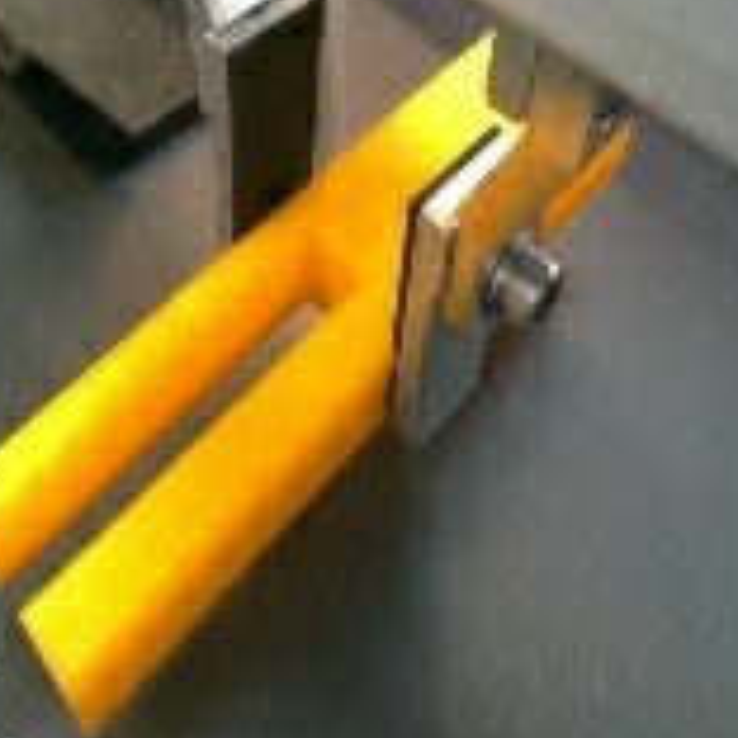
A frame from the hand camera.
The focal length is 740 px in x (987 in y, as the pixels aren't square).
If you measured from the camera, would the spot at pixel (x=87, y=702) or the spot at pixel (x=186, y=735) be closer?
The spot at pixel (x=87, y=702) is closest.
distance from camera to the spot at pixel (x=541, y=631)?
I'd estimate 0.148 m.
Give the depth of the spot at pixel (x=101, y=669) relative to the camera.
Estimated at 0.102 m.
How far is the spot at pixel (x=674, y=276) from where the picture was taken?
0.205 m from the camera.
